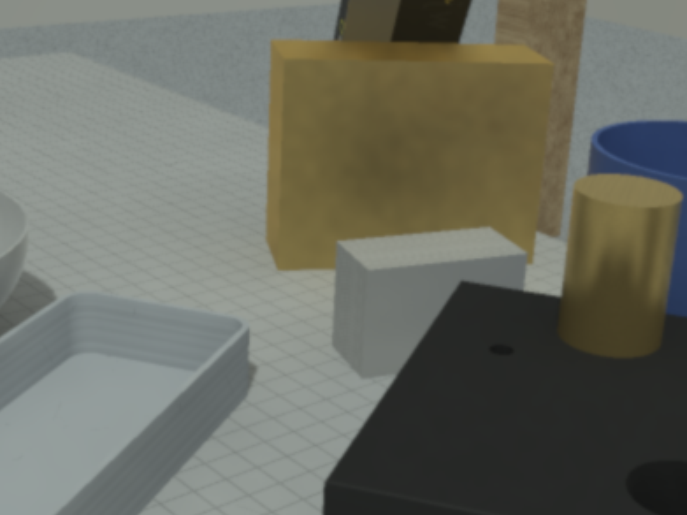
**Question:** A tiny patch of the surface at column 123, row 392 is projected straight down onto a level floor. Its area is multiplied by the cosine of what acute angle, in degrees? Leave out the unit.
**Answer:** 0

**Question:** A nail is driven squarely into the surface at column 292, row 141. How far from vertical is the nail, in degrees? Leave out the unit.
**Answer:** 90

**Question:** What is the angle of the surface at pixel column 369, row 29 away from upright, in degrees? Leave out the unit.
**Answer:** 34

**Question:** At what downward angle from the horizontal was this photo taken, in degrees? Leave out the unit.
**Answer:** 21

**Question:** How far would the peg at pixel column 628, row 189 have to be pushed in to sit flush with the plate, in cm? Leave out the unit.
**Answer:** 4.4

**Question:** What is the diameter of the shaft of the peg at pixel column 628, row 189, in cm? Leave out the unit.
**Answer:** 3.0

